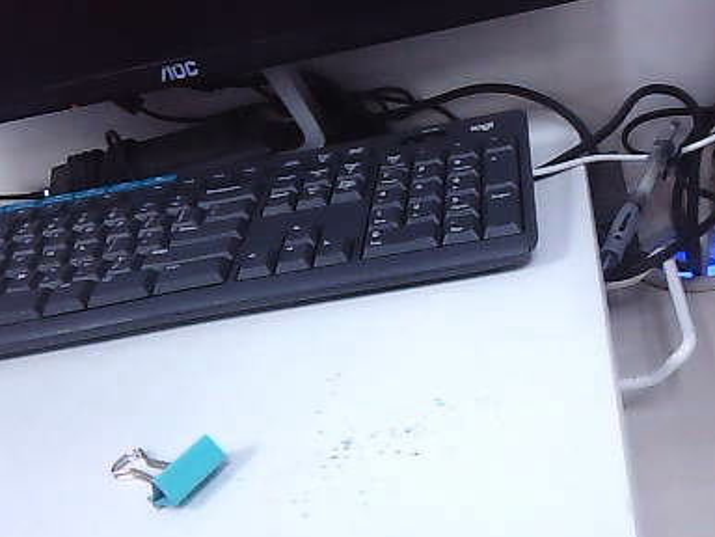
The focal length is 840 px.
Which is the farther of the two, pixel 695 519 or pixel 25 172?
pixel 25 172

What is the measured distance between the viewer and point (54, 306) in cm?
43.2

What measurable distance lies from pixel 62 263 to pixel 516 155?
24.7cm

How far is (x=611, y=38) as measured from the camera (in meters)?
0.552

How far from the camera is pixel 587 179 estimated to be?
454 mm

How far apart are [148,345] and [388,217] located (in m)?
0.130

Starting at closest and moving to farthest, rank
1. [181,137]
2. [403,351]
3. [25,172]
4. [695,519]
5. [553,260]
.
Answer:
[695,519]
[403,351]
[553,260]
[181,137]
[25,172]

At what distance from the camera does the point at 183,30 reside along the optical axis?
49.6cm

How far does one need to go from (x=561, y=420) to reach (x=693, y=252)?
21.8 centimetres

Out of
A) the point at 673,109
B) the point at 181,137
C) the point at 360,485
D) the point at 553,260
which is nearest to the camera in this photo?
the point at 360,485

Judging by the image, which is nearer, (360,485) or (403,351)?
(360,485)

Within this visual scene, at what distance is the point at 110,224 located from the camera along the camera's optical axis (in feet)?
1.611

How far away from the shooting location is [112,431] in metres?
0.354

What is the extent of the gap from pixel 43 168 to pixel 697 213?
1.572 ft

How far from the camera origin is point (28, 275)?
466 mm

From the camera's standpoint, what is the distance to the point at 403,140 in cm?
48.4

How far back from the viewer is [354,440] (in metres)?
0.304

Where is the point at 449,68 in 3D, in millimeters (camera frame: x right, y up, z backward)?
(63, 136, -582)

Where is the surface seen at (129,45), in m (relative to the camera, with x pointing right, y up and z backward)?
(-0.130, 0.127, -0.507)

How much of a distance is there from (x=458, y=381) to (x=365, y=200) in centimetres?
14.6

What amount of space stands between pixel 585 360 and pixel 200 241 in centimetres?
22.1

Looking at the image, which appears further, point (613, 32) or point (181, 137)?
point (181, 137)

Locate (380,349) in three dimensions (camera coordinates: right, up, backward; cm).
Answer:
(1.0, -3.4, -35.5)
